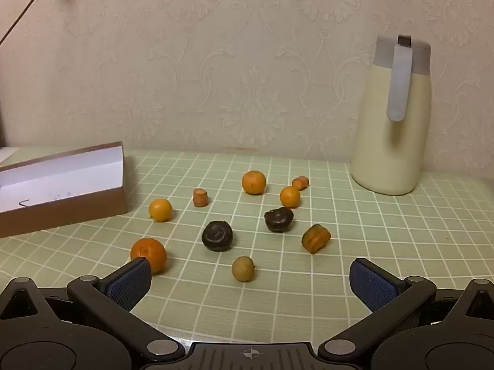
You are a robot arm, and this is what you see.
what depth is the dark fruit at pixel (216, 235) at
Use m. No need to be exact. Digits only. Answer: 0.38
Tell me the width of the dark fruit at pixel (216, 235) in the real world. Use m. No need to be exact. Digits only. Answer: 0.04
